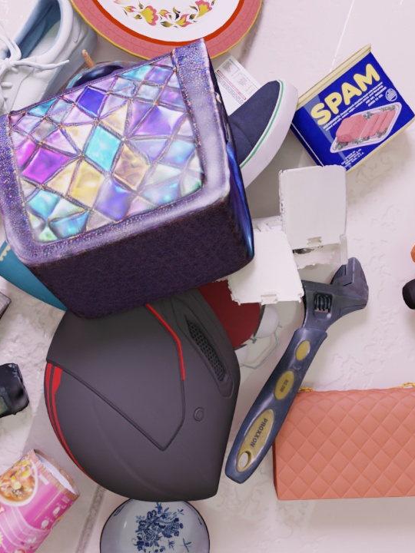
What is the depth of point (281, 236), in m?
0.613
